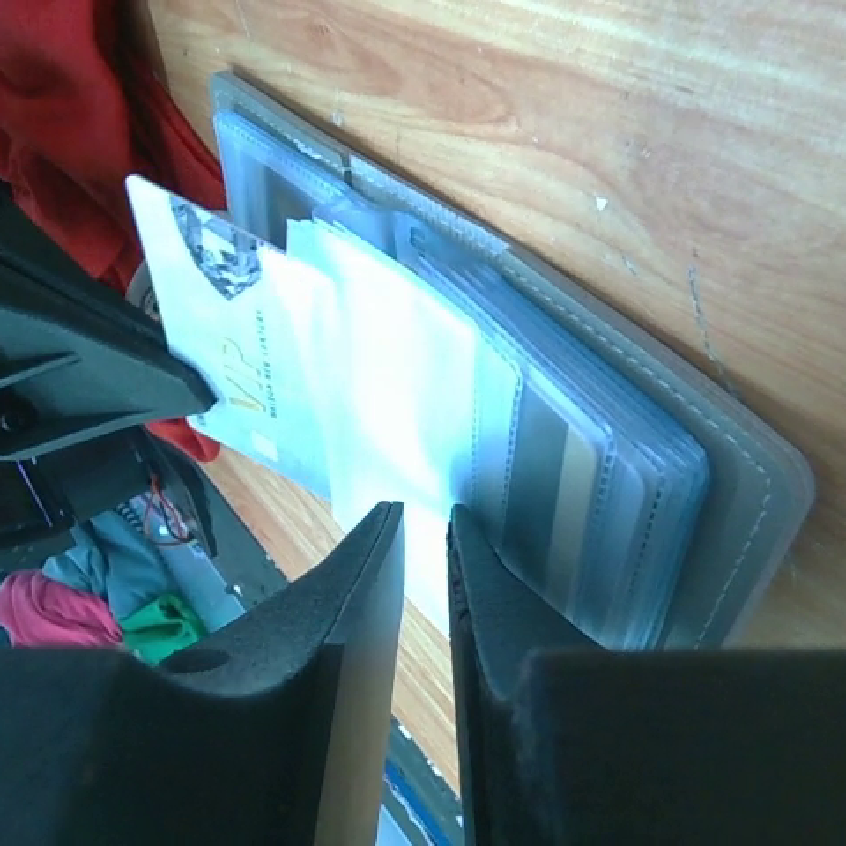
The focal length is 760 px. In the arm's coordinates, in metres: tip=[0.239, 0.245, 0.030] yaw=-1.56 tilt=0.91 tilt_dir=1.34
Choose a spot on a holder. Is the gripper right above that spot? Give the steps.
Holder: at (630, 457)
Spot straight below the gripper: (440, 508)
Offset right in the picture: about 0.041 m
Offset up in the picture: about 0.043 m
Picture right, in the arm's axes = (cos(yaw), sin(yaw)) = (cos(-1.56), sin(-1.56)) = (0.011, -1.000)
Picture up, in the arm's axes = (-sin(yaw), cos(yaw)) = (1.000, 0.011)
Move = offset right * picture right + offset up * picture up = 0.041 * (0.011, -1.000) + 0.043 * (1.000, 0.011) = (0.043, -0.041) m
Goal = tip + move = (0.239, 0.245) + (0.043, -0.041) = (0.282, 0.204) m
Distance to move = sqrt(0.043^2 + (-0.041)^2) = 0.059 m
Lined up (within 0.02 m)? 0.059 >= 0.02, so no
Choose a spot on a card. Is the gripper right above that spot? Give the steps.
Card: at (240, 335)
Spot straight below the gripper: (440, 508)
Offset right in the picture: about -0.064 m
Offset up in the picture: about 0.013 m
Picture right, in the arm's axes = (cos(yaw), sin(yaw)) = (cos(-1.56), sin(-1.56)) = (0.011, -1.000)
Picture up, in the arm's axes = (-sin(yaw), cos(yaw)) = (1.000, 0.011)
Move = offset right * picture right + offset up * picture up = -0.064 * (0.011, -1.000) + 0.013 * (1.000, 0.011) = (0.012, 0.064) m
Goal = tip + move = (0.239, 0.245) + (0.012, 0.064) = (0.251, 0.309) m
Distance to move = sqrt(0.012^2 + 0.064^2) = 0.065 m
Lined up (within 0.02 m)? 0.065 >= 0.02, so no
